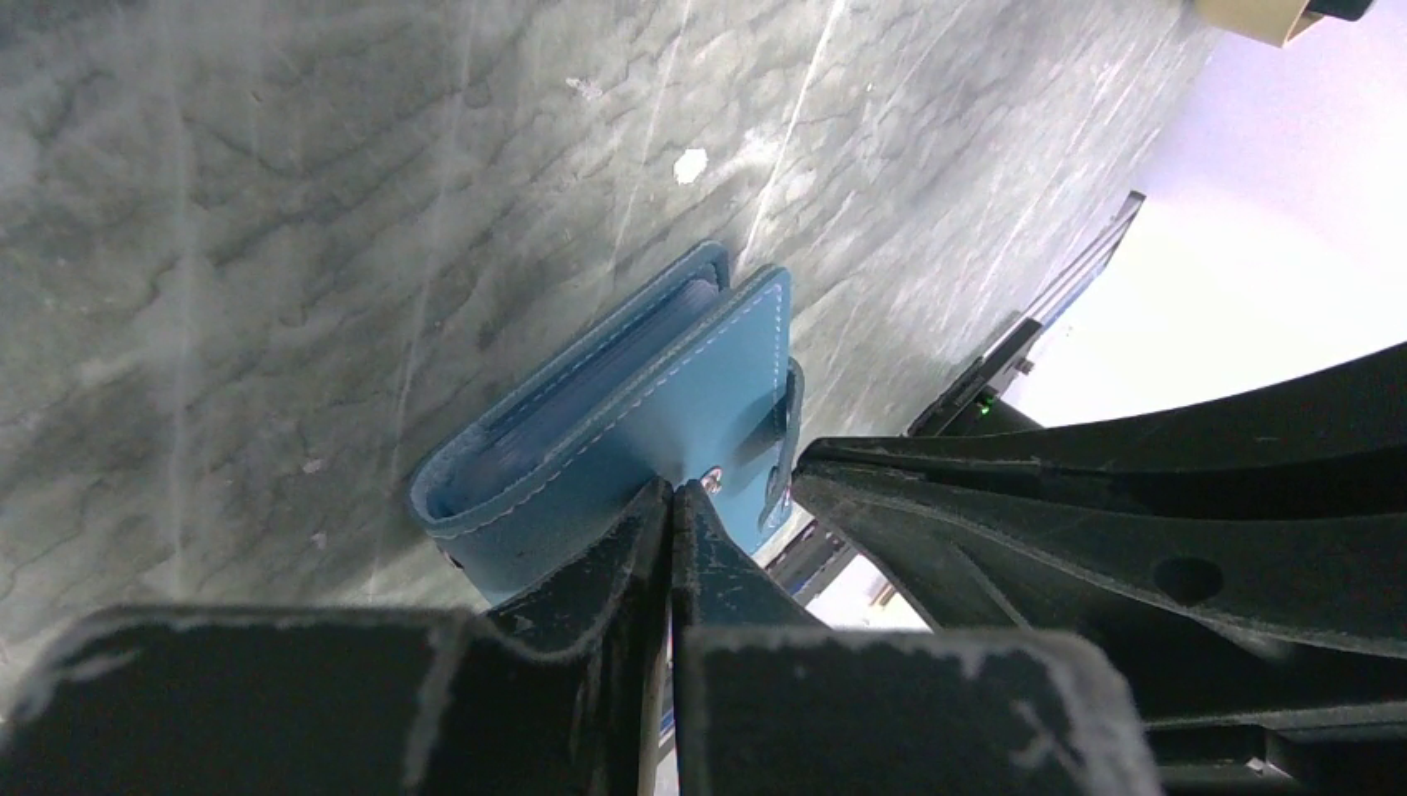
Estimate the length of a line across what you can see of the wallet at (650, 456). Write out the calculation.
Real size ≈ 7.5 cm
Opposite edges: (480, 589), (789, 349)
Size in the image = sqrt((789 - 480)^2 + (589 - 349)^2) = 391 px
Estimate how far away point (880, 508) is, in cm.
15.4
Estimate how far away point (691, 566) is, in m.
0.095
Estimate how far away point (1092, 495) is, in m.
0.136
